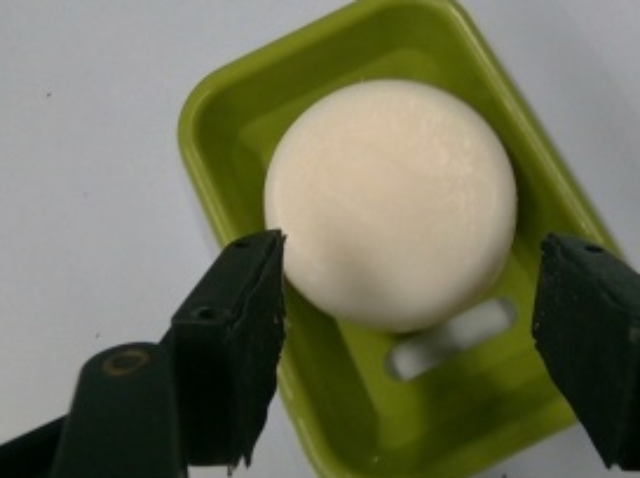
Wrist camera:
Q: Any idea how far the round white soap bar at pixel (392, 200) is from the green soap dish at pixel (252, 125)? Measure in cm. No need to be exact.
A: 7 cm
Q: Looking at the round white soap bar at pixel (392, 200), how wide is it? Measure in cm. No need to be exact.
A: 6 cm
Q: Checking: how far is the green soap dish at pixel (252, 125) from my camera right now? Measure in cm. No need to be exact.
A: 16 cm
